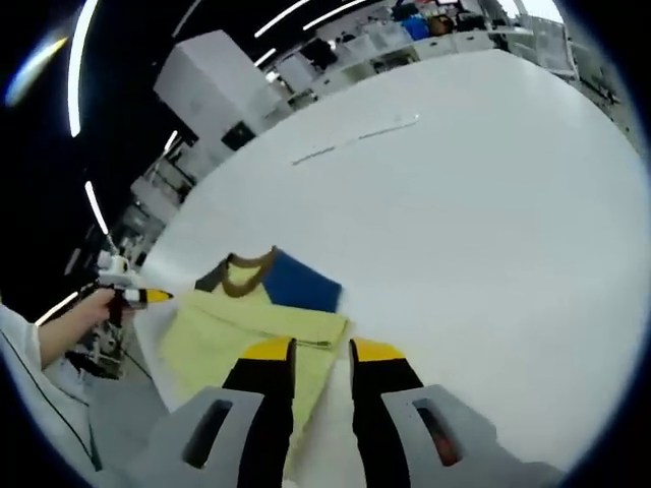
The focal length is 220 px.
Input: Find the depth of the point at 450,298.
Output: around 13.7 centimeters
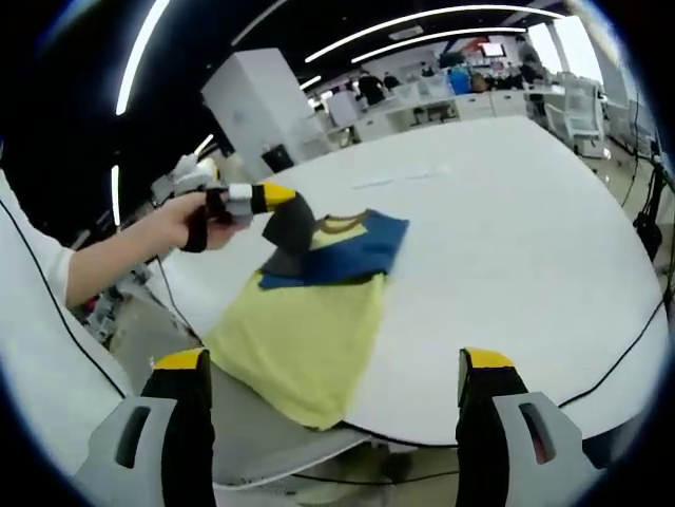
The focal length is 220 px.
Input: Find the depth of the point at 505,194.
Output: around 33.7 centimeters
